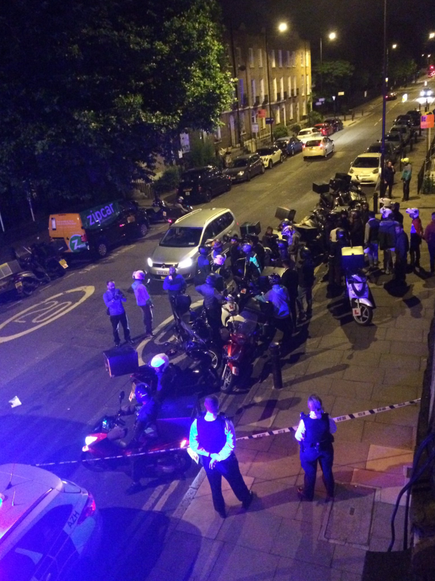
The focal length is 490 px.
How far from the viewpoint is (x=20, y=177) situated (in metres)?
18.3

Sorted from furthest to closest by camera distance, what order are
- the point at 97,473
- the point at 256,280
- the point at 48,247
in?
the point at 48,247 > the point at 256,280 > the point at 97,473

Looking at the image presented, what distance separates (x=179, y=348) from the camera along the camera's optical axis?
32.1 feet

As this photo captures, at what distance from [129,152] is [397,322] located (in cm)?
1401

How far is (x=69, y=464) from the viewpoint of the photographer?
6777 millimetres

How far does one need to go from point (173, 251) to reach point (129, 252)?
4.08m

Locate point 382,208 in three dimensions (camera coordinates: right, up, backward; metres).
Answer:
(4.12, 2.04, -12.12)

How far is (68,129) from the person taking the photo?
55.3 ft

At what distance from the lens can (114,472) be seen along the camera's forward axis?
6.54 meters

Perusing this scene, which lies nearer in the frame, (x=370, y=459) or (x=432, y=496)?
(x=432, y=496)

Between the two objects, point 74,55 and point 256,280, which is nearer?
point 256,280

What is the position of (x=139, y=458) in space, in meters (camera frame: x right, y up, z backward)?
(-0.99, -2.15, -6.21)

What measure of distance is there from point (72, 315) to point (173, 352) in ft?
13.3

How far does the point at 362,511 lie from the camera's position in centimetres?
527

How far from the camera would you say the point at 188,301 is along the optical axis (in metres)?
9.35

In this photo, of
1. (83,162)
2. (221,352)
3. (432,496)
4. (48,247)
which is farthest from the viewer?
(83,162)

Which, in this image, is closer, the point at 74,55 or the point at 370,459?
the point at 370,459

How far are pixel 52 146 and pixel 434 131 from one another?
33.5 m

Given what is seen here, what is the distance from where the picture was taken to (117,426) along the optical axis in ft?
21.5

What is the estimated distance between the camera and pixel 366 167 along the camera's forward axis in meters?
24.0

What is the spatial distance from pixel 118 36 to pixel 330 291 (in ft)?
40.7

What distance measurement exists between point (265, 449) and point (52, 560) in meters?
3.06

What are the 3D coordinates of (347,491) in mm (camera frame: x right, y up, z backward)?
(1493, -2315, -5582)
